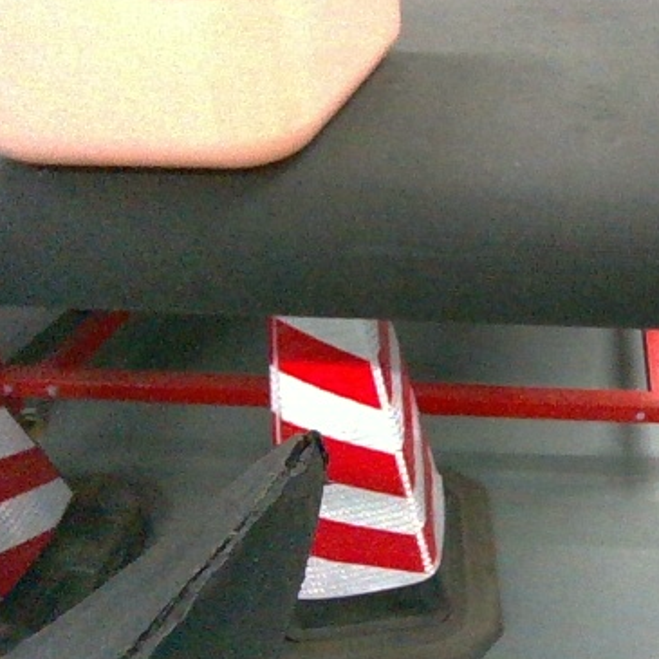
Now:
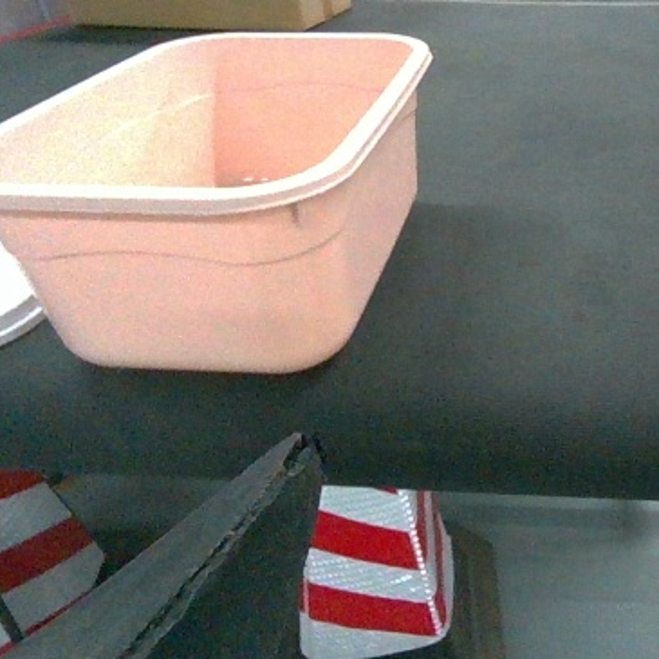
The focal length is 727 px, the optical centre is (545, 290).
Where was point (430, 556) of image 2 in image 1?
[418, 484]
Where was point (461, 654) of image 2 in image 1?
[452, 594]
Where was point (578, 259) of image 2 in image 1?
[580, 90]
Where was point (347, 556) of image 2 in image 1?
[328, 479]
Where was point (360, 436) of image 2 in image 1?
[322, 234]
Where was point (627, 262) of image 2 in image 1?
[635, 92]
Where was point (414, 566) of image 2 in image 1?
[400, 492]
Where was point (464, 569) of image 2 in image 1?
[457, 511]
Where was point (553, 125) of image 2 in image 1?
[551, 4]
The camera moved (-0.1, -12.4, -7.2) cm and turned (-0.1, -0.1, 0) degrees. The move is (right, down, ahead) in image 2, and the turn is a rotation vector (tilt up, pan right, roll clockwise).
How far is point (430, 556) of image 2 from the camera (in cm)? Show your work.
Same point in image 1: (418, 484)
Lens distortion: small
Corrected for the turn = (418, 484) rotated by (0.1, 0.1, 0) degrees = (419, 483)
Shift in y = 483 − 556 = -73 px
Pixels from centre = 483 − 290 = 193 px
Depth = (focal length × move down − pixels from centre × move ahead) ÷ shift = (727 × (-12.4) − 193 × (-7.2)) ÷ (-73) = (-9014.8 − (-1389.6)) ÷ (-73) = -7625.2 ÷ (-73) = 104.5 cm
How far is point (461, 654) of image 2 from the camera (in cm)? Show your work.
Same point in image 1: (452, 594)
Lens distortion: small
Corrected for the turn = (452, 594) rotated by (0.1, 0.1, 0) degrees = (453, 592)
Shift in y = 592 − 654 = -62 px
Pixels from centre = 592 − 290 = 302 px
Depth = (focal length × move down − pixels from centre × move ahead) ÷ shift = (727 × (-12.4) − 302 × (-7.2)) ÷ (-62) = (-9014.8 − (-2174.4)) ÷ (-62) = -6840.4 ÷ (-62) = 110.3 cm
